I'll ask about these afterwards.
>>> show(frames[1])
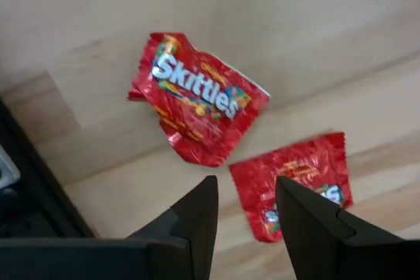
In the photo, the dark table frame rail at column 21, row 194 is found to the left of the gripper.
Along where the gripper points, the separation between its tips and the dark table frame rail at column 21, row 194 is 3.3 cm.
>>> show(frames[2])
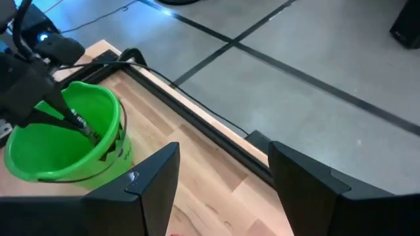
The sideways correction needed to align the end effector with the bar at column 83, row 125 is 21.2 cm left.
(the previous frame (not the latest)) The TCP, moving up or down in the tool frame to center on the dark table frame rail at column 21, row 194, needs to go 2.6 cm down.
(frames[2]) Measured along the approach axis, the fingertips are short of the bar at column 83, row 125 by 21.6 cm.
